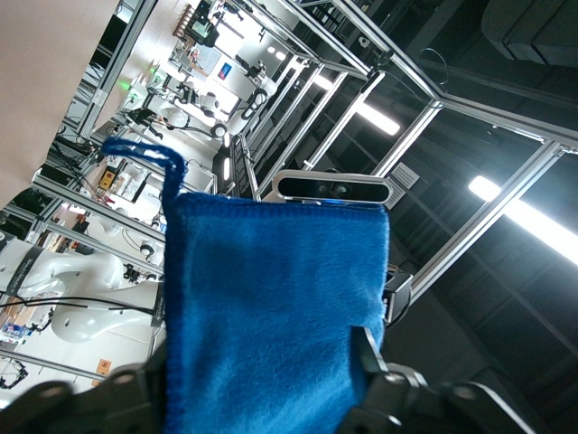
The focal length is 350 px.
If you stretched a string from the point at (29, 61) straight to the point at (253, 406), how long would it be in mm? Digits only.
926
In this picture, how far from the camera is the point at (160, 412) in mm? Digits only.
112
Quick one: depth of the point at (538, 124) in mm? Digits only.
1016
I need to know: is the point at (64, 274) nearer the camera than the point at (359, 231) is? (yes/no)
No.
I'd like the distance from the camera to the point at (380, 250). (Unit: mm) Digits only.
158
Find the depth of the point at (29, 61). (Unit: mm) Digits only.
746
